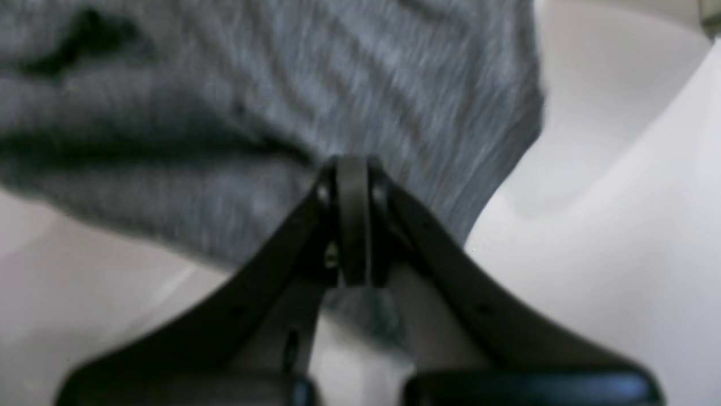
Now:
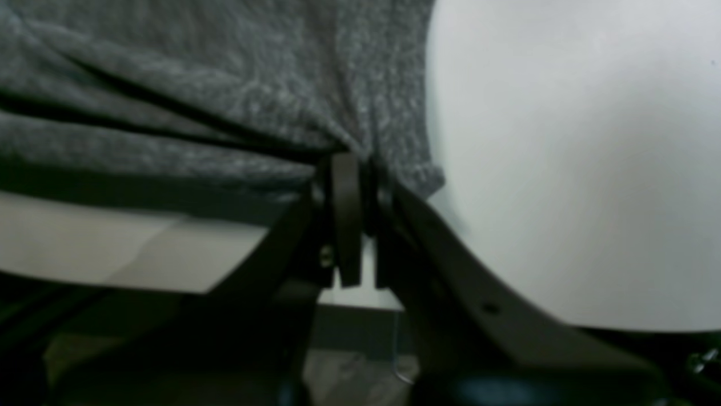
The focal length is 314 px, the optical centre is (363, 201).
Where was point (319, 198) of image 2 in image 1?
on the gripper
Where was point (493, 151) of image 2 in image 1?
out of view
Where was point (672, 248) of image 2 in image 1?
out of view
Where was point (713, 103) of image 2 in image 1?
out of view
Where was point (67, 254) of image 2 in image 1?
out of view
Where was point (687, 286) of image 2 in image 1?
out of view
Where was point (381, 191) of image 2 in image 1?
on the gripper
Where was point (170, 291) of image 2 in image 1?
out of view
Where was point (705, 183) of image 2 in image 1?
out of view
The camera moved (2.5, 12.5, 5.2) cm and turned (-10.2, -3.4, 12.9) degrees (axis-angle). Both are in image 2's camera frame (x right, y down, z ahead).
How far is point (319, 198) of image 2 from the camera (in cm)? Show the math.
In image 1: it moves with the camera, so can't triangulate
Depth by eye: about 9.3 cm
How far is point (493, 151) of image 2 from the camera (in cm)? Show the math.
In image 1: out of view, so can't triangulate
Depth by eye: about 15.2 cm
